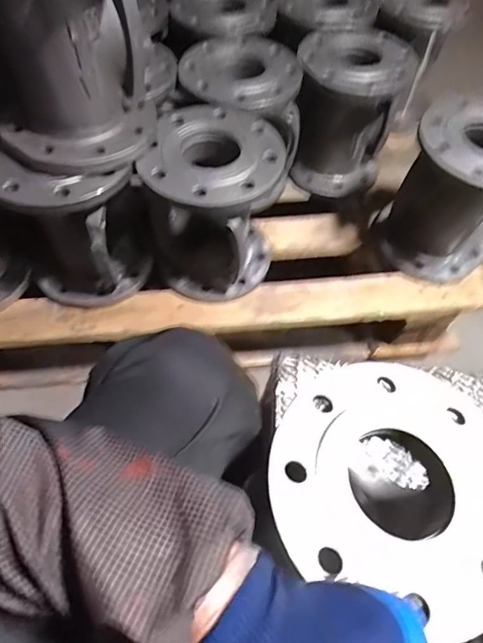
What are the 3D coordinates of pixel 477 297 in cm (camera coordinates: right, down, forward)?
(39.9, -4.1, 71.5)

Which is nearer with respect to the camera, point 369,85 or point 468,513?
point 468,513

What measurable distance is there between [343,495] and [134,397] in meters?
0.172

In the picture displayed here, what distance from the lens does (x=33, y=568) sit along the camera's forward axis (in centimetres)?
23.0

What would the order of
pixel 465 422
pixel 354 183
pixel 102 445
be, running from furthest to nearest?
pixel 354 183 → pixel 465 422 → pixel 102 445

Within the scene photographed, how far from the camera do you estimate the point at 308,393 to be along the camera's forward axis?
355 millimetres

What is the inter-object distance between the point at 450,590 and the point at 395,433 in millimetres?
107

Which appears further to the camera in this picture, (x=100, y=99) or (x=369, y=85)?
(x=369, y=85)

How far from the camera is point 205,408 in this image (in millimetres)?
326

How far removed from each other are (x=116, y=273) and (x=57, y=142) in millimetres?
216

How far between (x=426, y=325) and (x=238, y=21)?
605mm

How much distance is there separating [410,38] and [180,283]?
0.591m

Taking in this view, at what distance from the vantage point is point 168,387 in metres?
0.323

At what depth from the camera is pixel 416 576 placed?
285mm

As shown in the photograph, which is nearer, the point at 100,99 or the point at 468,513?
the point at 468,513

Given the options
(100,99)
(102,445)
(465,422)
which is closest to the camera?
(102,445)

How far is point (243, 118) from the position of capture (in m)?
0.602

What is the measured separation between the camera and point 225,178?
52.2 centimetres

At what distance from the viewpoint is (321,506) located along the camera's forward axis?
1.007 feet

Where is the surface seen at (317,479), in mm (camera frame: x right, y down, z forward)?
(57, 118, 317)

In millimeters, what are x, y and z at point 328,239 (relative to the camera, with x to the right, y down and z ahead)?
(159, -149, 770)

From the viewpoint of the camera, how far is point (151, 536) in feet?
0.762

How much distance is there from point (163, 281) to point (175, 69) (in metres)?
0.329
